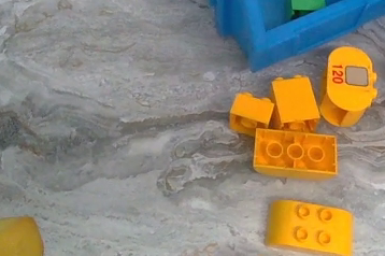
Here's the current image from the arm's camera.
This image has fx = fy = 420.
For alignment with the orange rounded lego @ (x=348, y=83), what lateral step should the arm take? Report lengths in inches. Right: 3.3 in.
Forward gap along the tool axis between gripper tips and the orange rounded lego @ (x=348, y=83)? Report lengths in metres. ~0.247 m.
